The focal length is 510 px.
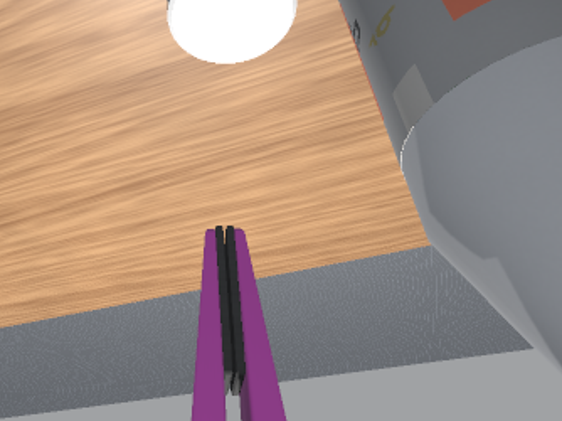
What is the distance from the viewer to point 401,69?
0.353 feet

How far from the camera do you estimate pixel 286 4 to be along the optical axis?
0.159m

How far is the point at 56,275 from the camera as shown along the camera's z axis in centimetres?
34.0

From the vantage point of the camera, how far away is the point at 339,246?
35.6 cm

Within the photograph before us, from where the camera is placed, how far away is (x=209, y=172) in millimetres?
263
